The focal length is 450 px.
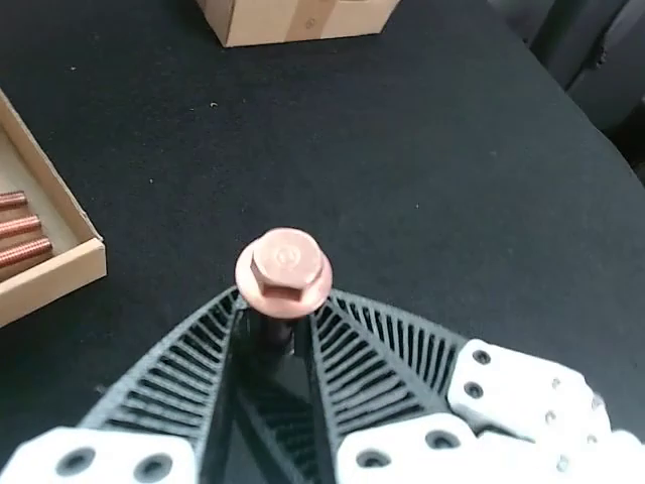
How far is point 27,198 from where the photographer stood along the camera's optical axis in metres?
0.267

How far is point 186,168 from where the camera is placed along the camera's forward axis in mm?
307

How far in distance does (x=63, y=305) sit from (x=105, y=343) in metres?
0.031

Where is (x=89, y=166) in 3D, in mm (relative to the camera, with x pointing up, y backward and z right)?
(45, -286, -147)

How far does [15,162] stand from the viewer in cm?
27.4

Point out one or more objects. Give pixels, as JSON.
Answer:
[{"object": "bolt", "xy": [284, 272]}]

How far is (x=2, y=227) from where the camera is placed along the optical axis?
0.249 metres

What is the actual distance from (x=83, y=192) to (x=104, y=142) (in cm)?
4.0

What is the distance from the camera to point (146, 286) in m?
0.260

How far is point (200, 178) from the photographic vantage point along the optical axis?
30.6 centimetres

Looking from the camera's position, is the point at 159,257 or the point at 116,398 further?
the point at 159,257

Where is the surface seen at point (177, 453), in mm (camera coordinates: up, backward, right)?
(-34, -74, -24)

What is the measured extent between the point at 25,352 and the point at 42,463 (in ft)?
0.617

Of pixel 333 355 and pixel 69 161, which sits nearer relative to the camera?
pixel 333 355

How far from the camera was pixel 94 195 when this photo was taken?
27.8 centimetres

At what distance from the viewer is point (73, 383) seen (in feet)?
0.739

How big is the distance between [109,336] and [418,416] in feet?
0.670
